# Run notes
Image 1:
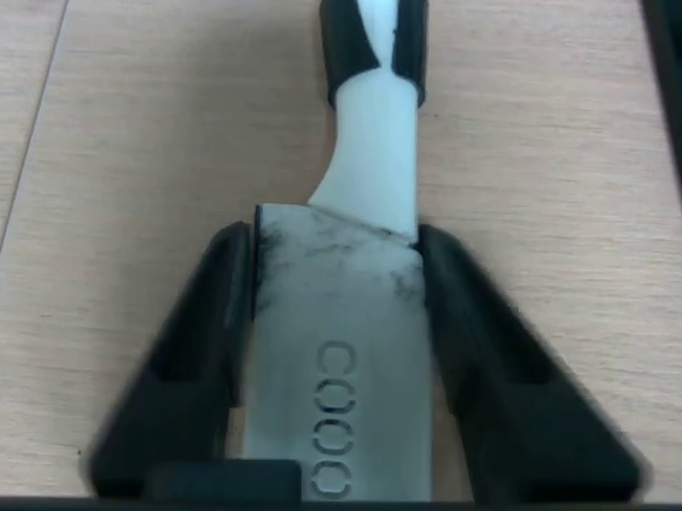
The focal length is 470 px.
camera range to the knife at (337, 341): 0.11 meters
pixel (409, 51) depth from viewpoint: 0.13 meters
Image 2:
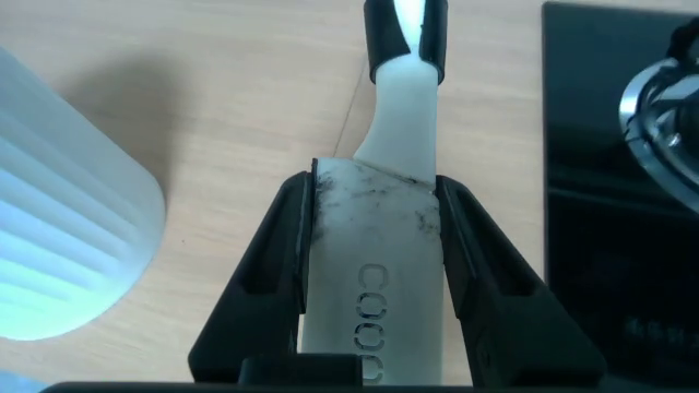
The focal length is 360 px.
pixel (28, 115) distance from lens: 0.20 meters
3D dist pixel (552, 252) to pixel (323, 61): 0.32 meters
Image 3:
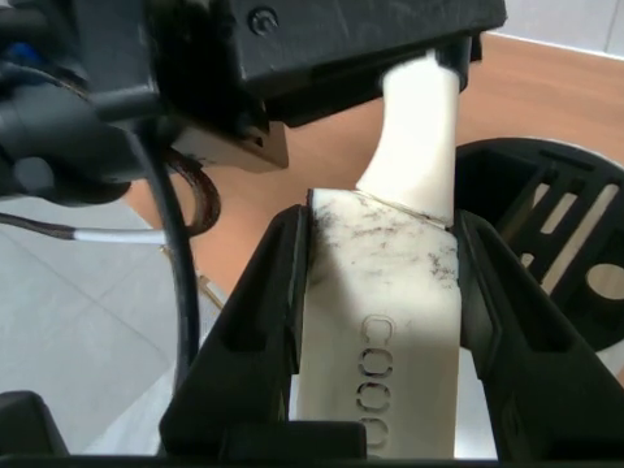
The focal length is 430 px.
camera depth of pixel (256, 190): 0.63 meters
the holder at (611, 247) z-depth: 0.20 meters
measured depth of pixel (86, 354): 1.13 meters
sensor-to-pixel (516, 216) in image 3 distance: 0.22 meters
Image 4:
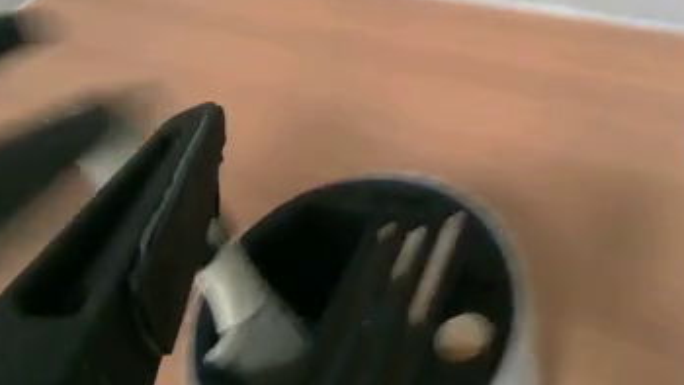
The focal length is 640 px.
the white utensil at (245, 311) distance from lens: 0.29 meters
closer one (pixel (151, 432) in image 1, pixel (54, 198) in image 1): pixel (151, 432) in image 1
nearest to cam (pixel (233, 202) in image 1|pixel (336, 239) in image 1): pixel (336, 239) in image 1
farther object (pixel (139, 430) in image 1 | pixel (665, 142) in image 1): pixel (665, 142) in image 1
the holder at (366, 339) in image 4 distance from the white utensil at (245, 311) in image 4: 0.05 meters
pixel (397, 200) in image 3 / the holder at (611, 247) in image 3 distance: 0.15 meters
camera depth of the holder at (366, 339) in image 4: 0.27 meters
